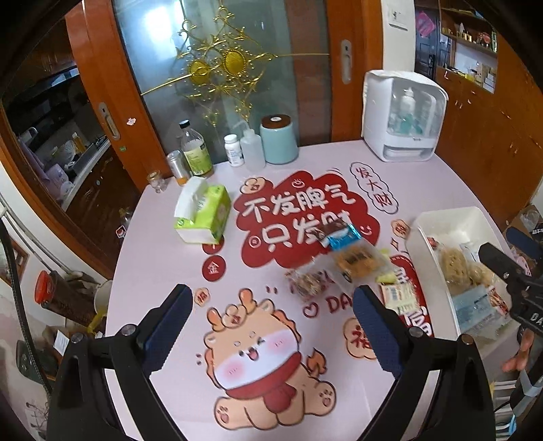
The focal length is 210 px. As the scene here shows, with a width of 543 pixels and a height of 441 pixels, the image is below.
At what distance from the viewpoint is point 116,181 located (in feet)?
4.45

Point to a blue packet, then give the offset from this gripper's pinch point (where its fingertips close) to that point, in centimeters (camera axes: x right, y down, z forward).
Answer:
(341, 236), offset (14.8, -2.2, 28.3)

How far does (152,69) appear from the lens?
406 mm

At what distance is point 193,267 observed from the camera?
0.44 metres

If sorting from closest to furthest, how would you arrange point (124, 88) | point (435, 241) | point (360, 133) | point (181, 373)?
point (181, 373) < point (435, 241) < point (124, 88) < point (360, 133)

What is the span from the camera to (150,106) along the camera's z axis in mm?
496

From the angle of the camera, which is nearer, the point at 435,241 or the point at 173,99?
the point at 435,241

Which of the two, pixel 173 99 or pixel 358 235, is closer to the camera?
pixel 358 235

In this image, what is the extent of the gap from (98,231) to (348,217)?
4.907 ft

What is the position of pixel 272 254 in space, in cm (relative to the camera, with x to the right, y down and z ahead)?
(0.6, 5.2, 43.6)

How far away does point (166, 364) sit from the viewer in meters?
0.31

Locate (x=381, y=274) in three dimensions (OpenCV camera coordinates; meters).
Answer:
(0.209, 0.084, 0.346)

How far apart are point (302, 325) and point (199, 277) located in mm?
233

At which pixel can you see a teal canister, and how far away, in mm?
[278,139], 561 mm

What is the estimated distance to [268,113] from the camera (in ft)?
2.04

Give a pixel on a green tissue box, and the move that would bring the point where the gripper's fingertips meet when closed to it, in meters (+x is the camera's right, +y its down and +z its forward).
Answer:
[204, 214], offset (-0.144, -0.069, 0.309)

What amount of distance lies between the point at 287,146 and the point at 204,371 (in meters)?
0.60

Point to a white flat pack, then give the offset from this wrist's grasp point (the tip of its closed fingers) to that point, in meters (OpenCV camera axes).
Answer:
[397, 297], offset (0.237, 0.090, 0.191)

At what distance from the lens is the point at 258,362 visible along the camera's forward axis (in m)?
0.30

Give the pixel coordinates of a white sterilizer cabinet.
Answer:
[402,115]

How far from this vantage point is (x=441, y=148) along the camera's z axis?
2.840 ft

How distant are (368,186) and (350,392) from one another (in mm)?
500

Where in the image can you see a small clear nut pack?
(305, 283)
